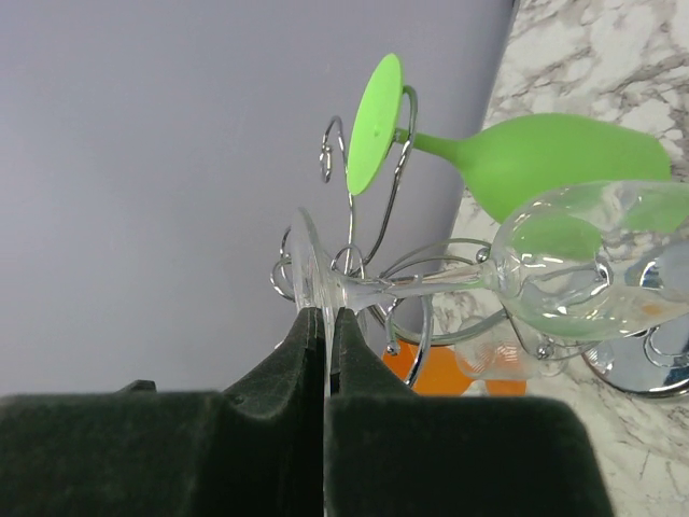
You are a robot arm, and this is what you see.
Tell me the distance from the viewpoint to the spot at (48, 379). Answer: 60.6 cm
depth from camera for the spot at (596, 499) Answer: 2.8 cm
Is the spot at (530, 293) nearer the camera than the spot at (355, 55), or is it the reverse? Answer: The spot at (530, 293)
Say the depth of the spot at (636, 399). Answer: 40.1 cm
